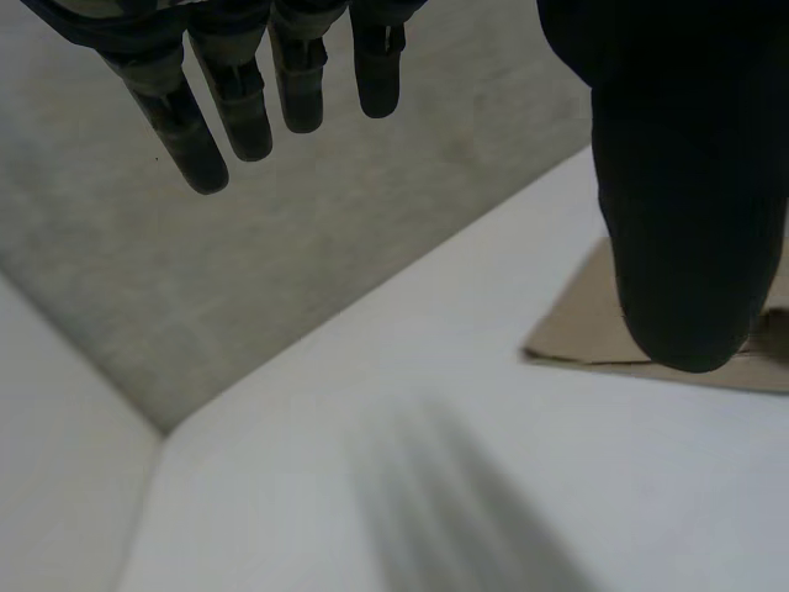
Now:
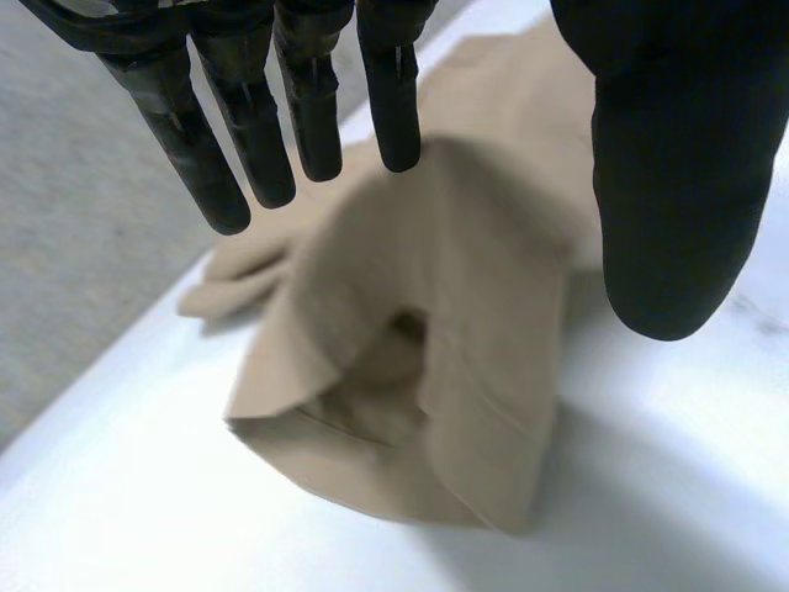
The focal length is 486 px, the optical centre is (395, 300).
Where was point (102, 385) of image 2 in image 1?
[287, 384]
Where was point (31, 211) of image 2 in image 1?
[259, 213]
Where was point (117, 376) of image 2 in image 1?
[304, 380]
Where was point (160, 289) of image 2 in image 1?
[345, 302]
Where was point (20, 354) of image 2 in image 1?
[219, 337]
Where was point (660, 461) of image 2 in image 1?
out of view
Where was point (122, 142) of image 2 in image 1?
[347, 162]
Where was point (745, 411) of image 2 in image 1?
out of view
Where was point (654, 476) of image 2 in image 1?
out of view
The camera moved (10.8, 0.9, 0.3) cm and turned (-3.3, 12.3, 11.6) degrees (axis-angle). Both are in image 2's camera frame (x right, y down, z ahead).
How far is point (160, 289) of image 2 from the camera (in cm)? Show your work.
In image 1: (345, 302)
Lens distortion: small
With the camera's turn undone = (345, 302) rotated by (3.3, -12.3, -11.6) degrees = (235, 295)
Parallax in x = 235 - 160 = 75 px
Pixels from centre = 235 - 395 = -160 px
Depth = (focal length · move right - pixels from centre · move ahead) / parallax = (486 · 10.8 - (-160) · 0.3) / 75 = (5248.8 - (-48)) / 75 = 5296.8 / 75 = 70.6 cm
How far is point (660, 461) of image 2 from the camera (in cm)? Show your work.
In image 1: out of view, so can't triangulate
Estimated depth ≈ 17.1 cm
